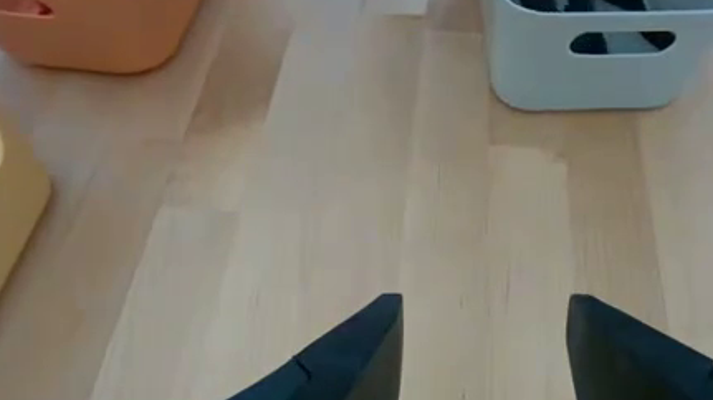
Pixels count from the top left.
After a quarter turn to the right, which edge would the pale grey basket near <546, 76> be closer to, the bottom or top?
bottom
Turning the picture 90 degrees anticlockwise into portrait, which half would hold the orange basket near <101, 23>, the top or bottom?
bottom
